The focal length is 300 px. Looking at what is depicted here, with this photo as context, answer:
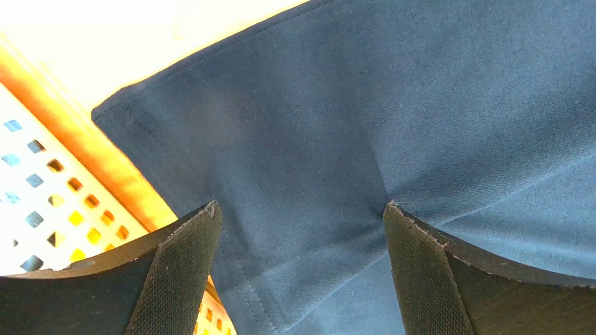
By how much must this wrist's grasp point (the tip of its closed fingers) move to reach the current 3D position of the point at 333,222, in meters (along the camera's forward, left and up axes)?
(0.009, -0.017, -0.008)

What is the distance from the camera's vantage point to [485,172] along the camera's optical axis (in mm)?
135

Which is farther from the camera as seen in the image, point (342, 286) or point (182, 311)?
point (342, 286)

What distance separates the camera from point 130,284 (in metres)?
0.07

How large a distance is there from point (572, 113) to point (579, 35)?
0.099ft

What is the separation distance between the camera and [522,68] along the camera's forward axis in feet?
0.37

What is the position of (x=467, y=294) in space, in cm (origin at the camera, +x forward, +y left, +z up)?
(7.2, -4.0, -3.0)

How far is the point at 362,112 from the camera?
0.417ft

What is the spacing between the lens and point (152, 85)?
0.426 feet

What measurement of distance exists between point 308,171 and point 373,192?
33 mm

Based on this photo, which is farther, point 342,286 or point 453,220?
point 342,286

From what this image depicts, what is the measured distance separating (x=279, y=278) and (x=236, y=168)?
7.5 cm

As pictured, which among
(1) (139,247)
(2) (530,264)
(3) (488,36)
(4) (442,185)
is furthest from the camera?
(2) (530,264)

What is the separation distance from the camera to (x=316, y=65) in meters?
0.12

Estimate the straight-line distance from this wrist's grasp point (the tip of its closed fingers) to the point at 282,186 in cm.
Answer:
1.4

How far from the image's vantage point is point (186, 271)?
0.11 metres

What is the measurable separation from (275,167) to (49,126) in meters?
0.11

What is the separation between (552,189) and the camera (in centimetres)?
14.0

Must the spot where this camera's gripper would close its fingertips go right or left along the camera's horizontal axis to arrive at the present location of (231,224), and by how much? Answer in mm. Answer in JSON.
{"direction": "left", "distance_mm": 37}

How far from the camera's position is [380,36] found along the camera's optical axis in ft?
0.37

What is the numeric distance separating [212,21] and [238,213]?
0.09 m

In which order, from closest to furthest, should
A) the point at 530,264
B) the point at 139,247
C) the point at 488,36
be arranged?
the point at 139,247
the point at 488,36
the point at 530,264

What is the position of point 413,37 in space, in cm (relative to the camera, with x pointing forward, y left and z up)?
(11.1, -4.1, 4.9)

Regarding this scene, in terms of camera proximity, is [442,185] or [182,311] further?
[442,185]

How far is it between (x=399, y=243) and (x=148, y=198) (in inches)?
5.18

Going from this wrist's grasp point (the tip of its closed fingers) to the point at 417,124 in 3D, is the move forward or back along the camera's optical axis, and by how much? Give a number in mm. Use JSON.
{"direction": "back", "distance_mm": 21}

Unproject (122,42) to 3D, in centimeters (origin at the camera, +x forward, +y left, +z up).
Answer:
(12.1, 7.3, 5.2)
